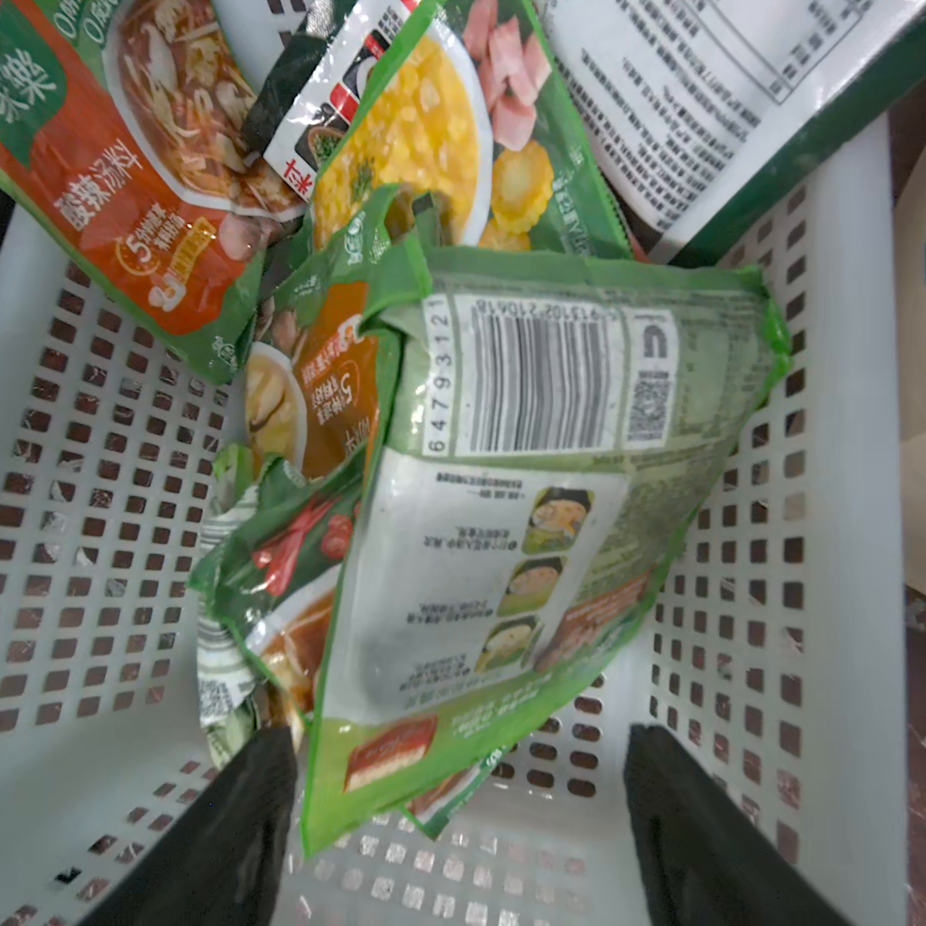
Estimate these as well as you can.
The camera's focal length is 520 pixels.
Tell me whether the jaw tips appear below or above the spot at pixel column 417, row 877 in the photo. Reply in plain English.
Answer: The jaw tips appear above the spot at pixel column 417, row 877 in the photo.
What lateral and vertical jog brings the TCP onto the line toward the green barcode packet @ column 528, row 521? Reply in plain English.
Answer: Aiming the tool tip at the green barcode packet @ column 528, row 521 without moving forward requires 1.5 cm right and 2.5 cm up.
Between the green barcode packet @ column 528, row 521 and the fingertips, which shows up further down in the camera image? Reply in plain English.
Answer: The fingertips are further down in the camera image.
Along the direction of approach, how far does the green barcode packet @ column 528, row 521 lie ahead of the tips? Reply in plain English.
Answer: The approach depth from the fingertips to the green barcode packet @ column 528, row 521 is about 3.3 cm.
